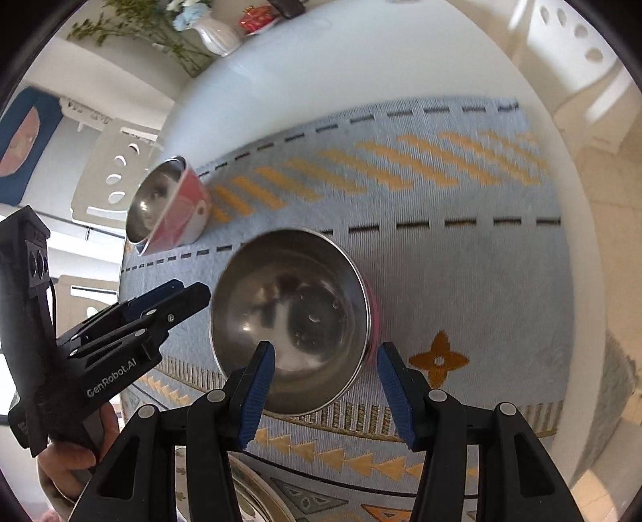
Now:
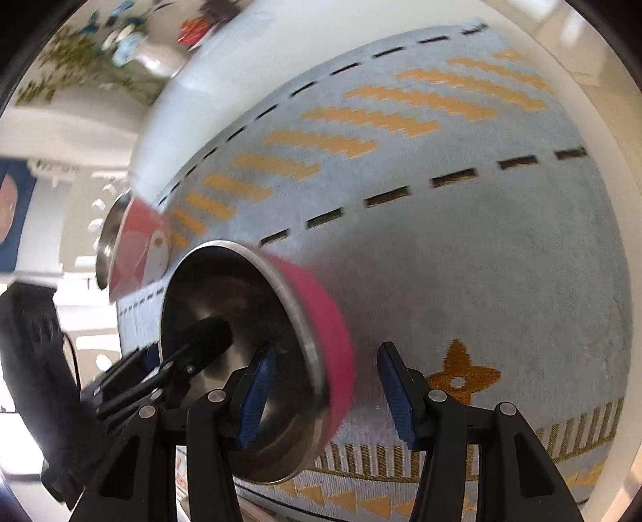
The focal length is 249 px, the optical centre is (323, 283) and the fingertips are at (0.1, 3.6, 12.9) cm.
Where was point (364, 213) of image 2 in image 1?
[393, 233]
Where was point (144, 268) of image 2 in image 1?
[183, 231]
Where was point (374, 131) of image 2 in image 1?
[412, 174]
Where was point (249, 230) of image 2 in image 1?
[296, 222]
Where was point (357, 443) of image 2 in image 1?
[357, 401]
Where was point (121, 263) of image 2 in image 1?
[167, 222]
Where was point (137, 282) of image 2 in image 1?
[172, 242]
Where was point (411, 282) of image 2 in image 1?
[416, 286]
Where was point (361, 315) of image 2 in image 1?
[377, 303]
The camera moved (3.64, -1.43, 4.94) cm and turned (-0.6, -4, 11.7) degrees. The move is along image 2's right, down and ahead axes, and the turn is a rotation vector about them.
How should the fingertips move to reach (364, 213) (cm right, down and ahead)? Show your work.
Match in image 1: (393, 233)
Lens distortion: small
With the camera's turn undone = (393, 233) rotated by (0.6, 4, -11.7) degrees = (400, 214)
Disparity in x = 400 - 364 = 36 px
Pixels from centre = 400 - 323 = 77 px
Depth = (focal length * move right - pixels from centre * move ahead) / disparity = (249 * 3.64 - 77 * 4.94) / 36 = (906.36 - 380.38) / 36 = 525.98 / 36 = 14.6 cm
Right of the camera = (x - centre x) * depth / focal length = (364 - 323) * 14.6 / 249 = 2.4 cm
Down from the camera = (y - centre y) * depth / focal length = (213 - 283) * 14.6 / 249 = -4.1 cm
From the fingertips = (right, down, depth) - fingertips = (2.4, -4.1, 14.6) - (0.1, 3.6, 12.9) = (2.3, -7.7, 1.7) cm
Is that point where the fingertips would close? no
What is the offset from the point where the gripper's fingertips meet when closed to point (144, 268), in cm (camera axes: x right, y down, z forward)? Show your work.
Match in image 1: (183, 231)
Lens distortion: too large to triangulate
Depth ~ 21.6 cm
Right of the camera ~ -19.2 cm
Down from the camera ~ -1.6 cm
From the fingertips = (right, down, depth) - fingertips = (-19.2, -1.6, 21.6) - (0.1, 3.6, 12.9) = (-19.3, -5.2, 8.7) cm
Is that point where the fingertips would close? no
